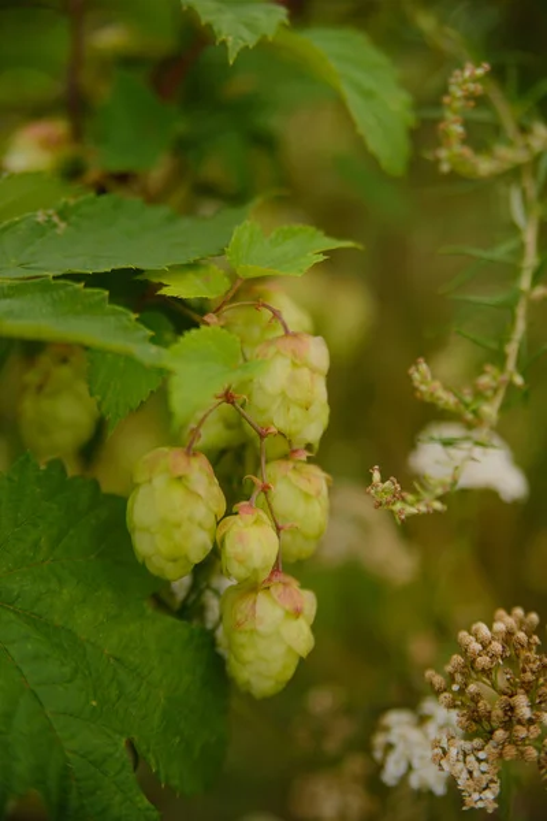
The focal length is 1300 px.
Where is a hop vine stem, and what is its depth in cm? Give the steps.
Position in the image: (264, 476)
Opposite edges: (235, 402), (282, 568)
Size in pixels = √((282 − 235)² + (568 − 402)²) = 173 px
True size ≈ 4.0 cm
Depth = focal length × true size / size in pixels = 1300 × 4.0 / 173 = 30.1 cm
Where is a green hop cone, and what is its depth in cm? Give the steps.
Position in the image: (174, 511)
Opposite edges: (170, 580), (178, 448)
Size in pixels = √((178 − 170)² + (580 − 448)²) = 132 px
True size ≈ 3.0 cm
Depth = focal length × true size / size in pixels = 1300 × 3.0 / 132 = 29.5 cm
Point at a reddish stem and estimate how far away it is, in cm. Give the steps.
Position in the image: (257, 308)
Opposite edges: (219, 305), (289, 327)
Size in pixels = √((289 − 219)² + (327 − 305)²) = 73 px
True size ≈ 1.8 cm
Depth = focal length × true size / size in pixels = 1300 × 1.8 / 73 = 32.1 cm
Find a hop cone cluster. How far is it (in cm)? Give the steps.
Position in the image: (255, 522)
Opposite edges: (230, 673), (263, 288)
Size in pixels = √((263 − 230)² + (673 − 288)²) = 386 px
True size ≈ 9.0 cm
Depth = focal length × true size / size in pixels = 1300 × 9.0 / 386 = 30.3 cm
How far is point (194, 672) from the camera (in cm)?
32.5
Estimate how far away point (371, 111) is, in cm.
38.2
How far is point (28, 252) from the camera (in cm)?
32.1
